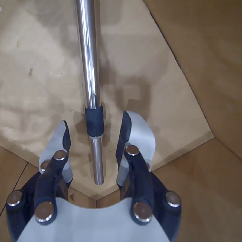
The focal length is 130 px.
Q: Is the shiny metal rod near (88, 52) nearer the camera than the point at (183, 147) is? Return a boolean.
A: True
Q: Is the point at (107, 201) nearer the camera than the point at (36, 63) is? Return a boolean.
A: False
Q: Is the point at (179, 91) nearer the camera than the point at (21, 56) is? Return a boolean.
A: False
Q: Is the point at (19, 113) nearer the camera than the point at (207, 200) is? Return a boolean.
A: True
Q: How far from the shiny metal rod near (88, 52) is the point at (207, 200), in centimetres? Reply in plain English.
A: The direct distance between the point at (207, 200) and the shiny metal rod near (88, 52) works out to 19.7 centimeters.
